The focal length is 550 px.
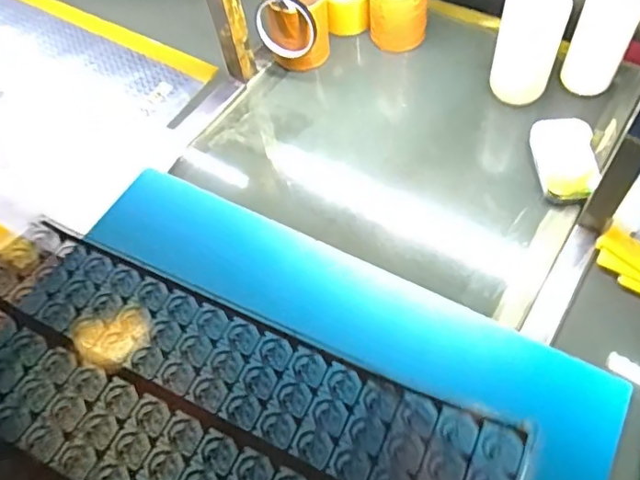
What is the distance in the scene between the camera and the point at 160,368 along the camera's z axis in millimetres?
566

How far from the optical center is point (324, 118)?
740 millimetres

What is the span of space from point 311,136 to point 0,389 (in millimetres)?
446

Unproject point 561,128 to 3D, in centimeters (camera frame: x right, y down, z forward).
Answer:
(28.6, -13.2, 64.0)

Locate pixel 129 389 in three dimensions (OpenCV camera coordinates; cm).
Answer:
(-18.7, 14.7, 55.7)

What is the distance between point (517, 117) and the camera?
71.0 centimetres

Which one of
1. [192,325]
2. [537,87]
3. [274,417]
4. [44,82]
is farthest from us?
[44,82]

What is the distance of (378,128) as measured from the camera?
72.9 cm

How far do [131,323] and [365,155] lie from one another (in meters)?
0.347

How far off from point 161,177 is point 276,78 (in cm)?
21.3

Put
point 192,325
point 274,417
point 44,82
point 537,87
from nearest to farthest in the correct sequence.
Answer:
1. point 274,417
2. point 192,325
3. point 537,87
4. point 44,82

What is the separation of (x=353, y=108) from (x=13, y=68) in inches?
20.15

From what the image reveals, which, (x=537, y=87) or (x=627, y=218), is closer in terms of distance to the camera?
(x=627, y=218)

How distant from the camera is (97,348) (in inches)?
22.97

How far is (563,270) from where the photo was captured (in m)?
0.606

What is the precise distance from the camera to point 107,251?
0.641m

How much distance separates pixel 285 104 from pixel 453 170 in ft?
0.788

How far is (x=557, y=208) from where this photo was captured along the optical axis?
0.625 m

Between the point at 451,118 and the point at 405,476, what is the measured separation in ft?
1.455

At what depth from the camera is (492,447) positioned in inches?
18.55

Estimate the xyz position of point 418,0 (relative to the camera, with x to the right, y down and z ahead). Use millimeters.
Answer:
(131, -316, 716)

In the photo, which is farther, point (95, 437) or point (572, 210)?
point (572, 210)
